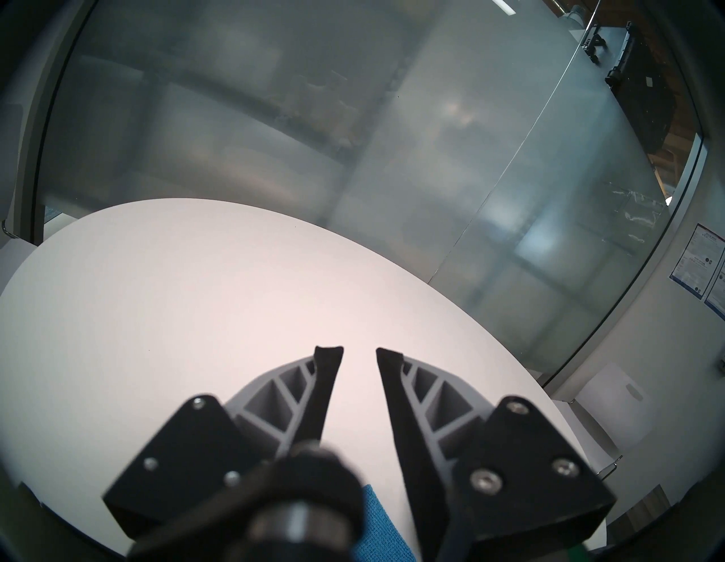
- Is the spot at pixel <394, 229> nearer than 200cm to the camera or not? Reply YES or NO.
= YES
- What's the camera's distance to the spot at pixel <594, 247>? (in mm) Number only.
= 1190
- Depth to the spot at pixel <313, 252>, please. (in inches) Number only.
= 23.1
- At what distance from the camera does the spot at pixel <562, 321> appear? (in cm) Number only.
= 141.0
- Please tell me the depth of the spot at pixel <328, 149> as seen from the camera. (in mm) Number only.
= 784
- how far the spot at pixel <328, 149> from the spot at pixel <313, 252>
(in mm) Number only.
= 376
